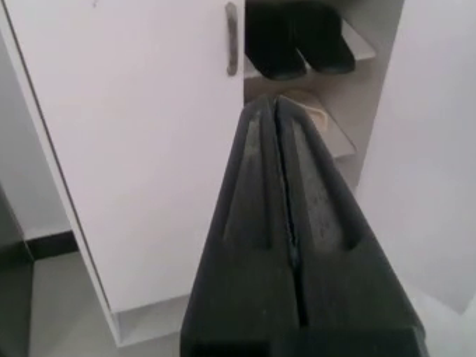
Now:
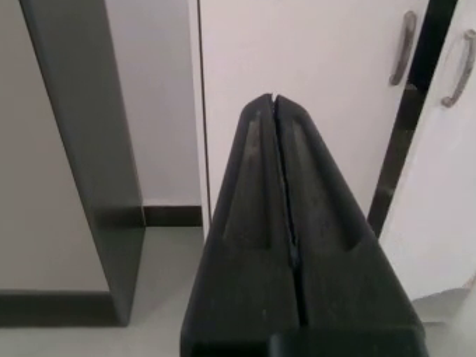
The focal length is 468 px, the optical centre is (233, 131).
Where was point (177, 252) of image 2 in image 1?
[66, 283]
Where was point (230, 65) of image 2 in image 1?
[60, 80]
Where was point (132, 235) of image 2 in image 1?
[20, 274]
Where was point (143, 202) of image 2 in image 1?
[24, 235]
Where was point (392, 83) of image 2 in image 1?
[230, 73]
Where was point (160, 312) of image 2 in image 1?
[61, 347]
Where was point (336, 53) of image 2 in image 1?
[168, 53]
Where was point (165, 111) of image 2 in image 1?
[27, 136]
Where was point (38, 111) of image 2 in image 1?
out of view
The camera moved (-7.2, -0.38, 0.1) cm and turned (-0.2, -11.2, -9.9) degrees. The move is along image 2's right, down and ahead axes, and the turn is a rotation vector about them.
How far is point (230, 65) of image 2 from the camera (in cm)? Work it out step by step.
Match in image 1: (60, 80)
Lens distortion: small
With the camera's turn undone = (60, 80) rotated by (0.2, 11.2, 9.9) degrees = (168, 61)
Parallax in x = 168 - 230 = -62 px
Pixels from centre = 168 - 233 = -65 px
Depth = (focal length × move right - pixels from centre × move ahead) / parallax = (468 × (-7.2) - (-65) × 0.1) / (-62) = (-3369.6 - (-6.5)) / (-62) = -3363.1 / (-62) = 54.2 cm
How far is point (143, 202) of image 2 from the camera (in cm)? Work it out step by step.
Match in image 1: (24, 235)
Lens distortion: small
With the camera's turn undone = (24, 235) rotated by (0.2, 11.2, 9.9) degrees = (113, 199)
Parallax in x = 113 - 143 = -30 px
Pixels from centre = 113 - 233 = -120 px
Depth = (focal length × move right - pixels from centre × move ahead) / parallax = (468 × (-7.2) - (-120) × 0.1) / (-30) = (-3369.6 - (-12)) / (-30) = -3357.6 / (-30) = 111.9 cm
